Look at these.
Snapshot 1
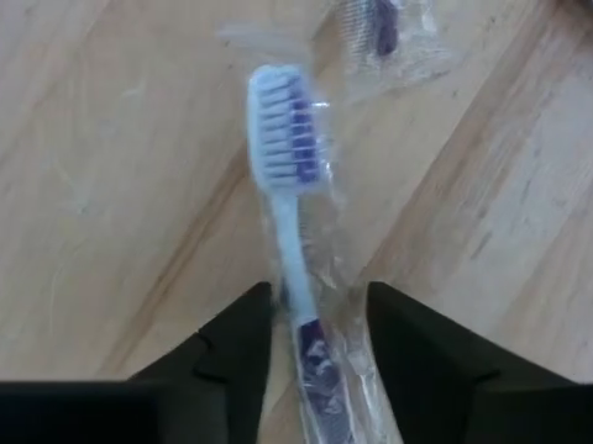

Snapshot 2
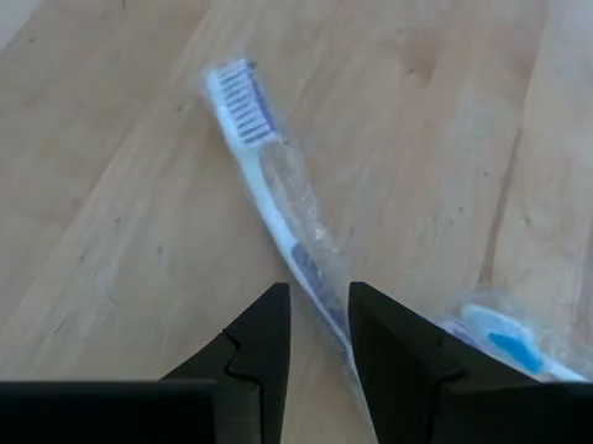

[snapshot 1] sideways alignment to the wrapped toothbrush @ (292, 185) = left: 7 millimetres
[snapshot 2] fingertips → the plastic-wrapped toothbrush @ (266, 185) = 45 millimetres
